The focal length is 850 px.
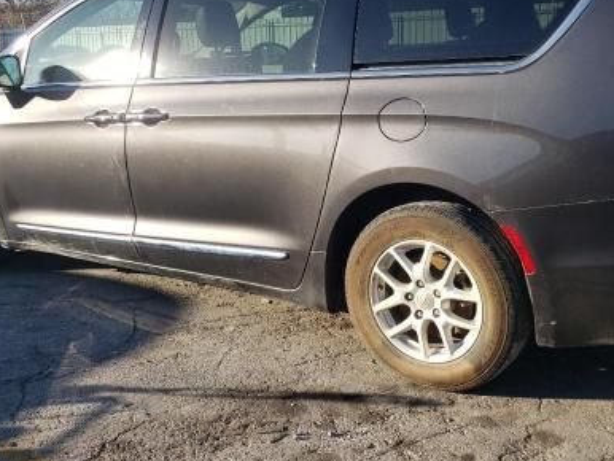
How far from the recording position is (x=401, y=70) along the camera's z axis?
3.56 m

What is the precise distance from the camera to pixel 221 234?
4.21 metres

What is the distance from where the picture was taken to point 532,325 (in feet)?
11.2

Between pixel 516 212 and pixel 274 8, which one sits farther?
pixel 274 8

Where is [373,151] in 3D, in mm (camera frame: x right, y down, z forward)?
(278, -331, 3561)

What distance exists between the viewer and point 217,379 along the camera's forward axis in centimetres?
388

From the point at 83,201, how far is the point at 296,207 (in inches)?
60.3

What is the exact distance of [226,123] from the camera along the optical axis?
4.07 meters

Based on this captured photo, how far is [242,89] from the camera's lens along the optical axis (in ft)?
13.3

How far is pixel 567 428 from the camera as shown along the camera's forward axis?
3288mm

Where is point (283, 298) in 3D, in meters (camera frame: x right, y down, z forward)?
(-0.11, 0.32, 4.09)

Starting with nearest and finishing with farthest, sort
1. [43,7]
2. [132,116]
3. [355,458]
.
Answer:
[355,458], [132,116], [43,7]

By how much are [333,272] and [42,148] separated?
206 centimetres

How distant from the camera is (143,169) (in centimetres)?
444

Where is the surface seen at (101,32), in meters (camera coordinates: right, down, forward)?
(-1.18, -1.13, 4.88)

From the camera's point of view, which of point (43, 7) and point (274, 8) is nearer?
point (274, 8)

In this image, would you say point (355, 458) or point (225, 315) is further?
point (225, 315)

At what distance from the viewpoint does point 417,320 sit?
3612 millimetres

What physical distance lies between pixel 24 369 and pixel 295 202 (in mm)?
1481

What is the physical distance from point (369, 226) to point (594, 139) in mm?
1032

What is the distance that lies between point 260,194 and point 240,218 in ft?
0.60

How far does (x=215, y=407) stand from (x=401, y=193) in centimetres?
119

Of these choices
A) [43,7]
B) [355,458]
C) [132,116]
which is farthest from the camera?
[43,7]
